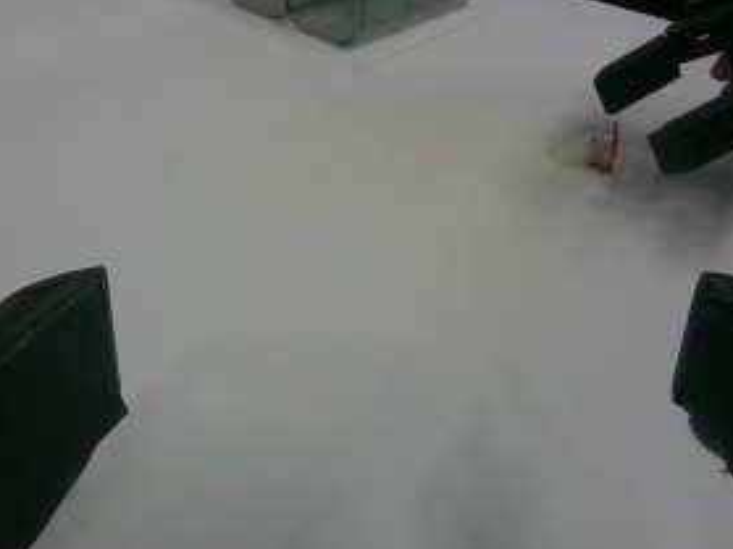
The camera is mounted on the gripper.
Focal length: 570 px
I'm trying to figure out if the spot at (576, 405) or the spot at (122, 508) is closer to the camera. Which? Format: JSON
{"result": "spot at (122, 508)"}
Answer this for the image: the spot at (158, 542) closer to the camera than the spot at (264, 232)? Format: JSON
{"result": true}
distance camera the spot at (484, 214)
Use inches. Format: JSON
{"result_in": 10.1}
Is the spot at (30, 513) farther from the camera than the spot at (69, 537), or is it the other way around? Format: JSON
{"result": "spot at (69, 537)"}
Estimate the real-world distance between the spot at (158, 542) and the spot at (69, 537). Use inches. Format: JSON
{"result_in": 0.8}
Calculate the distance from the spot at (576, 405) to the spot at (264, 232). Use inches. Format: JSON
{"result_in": 5.0}
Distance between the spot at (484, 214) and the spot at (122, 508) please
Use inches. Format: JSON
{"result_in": 7.2}
